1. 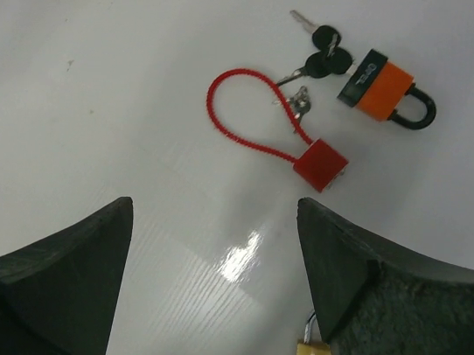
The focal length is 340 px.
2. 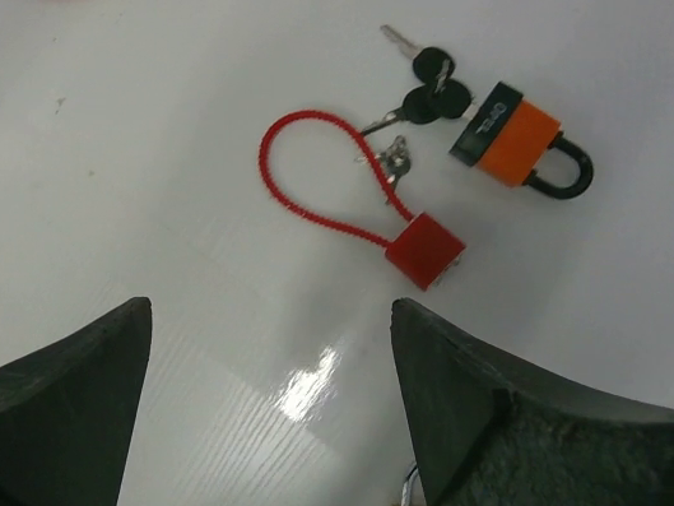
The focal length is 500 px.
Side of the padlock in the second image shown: right.
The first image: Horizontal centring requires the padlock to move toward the left.
